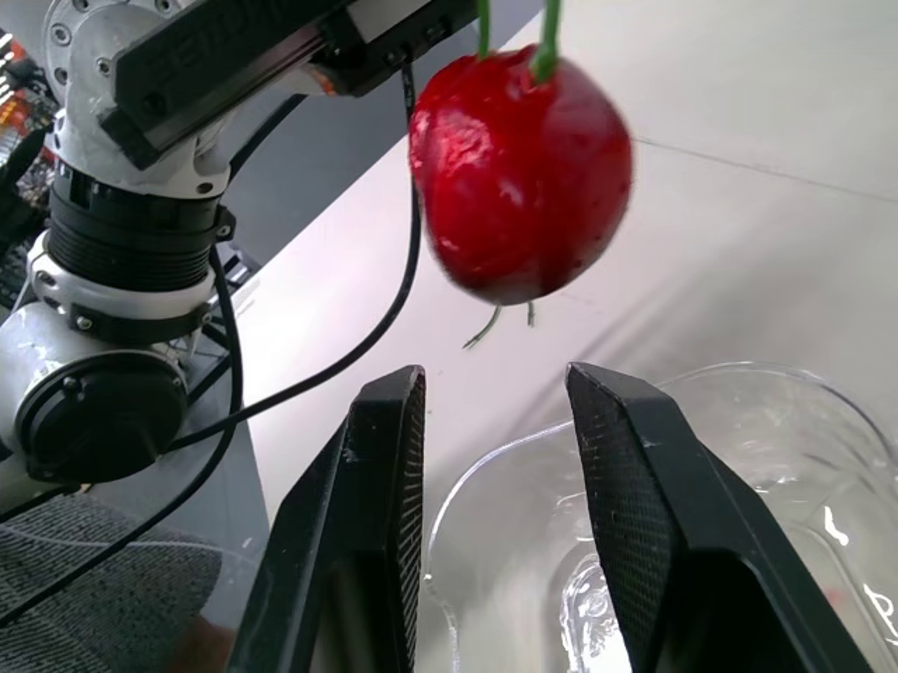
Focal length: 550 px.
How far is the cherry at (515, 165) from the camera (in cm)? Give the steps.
Real span ≈ 2.7 cm
Edges: (426, 215), (616, 110)
Span in the image = sqrt((616 - 426)^2 + (215 - 110)^2) = 217 px
Depth = focal length * real span / span in the image = 550 * 2.7 / 217 = 6.8 cm
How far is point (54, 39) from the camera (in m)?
0.17
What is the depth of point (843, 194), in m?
0.27
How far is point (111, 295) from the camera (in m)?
0.21
